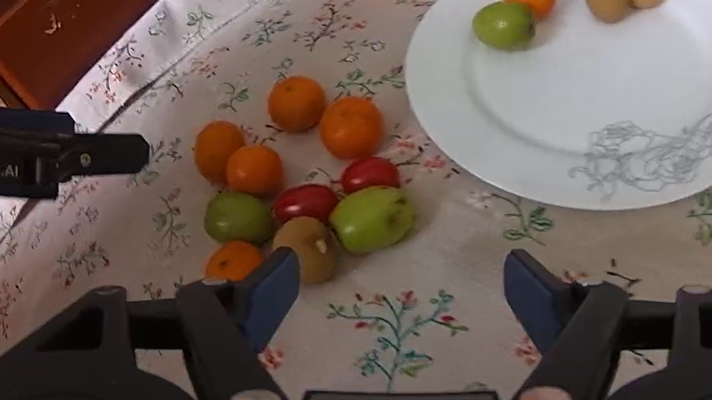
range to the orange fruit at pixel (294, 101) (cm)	26.6
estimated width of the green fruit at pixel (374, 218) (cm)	3.4
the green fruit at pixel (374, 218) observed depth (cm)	20.3
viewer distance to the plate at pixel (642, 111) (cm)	22.4
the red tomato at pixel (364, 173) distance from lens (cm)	22.8
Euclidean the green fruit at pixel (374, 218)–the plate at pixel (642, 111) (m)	0.141
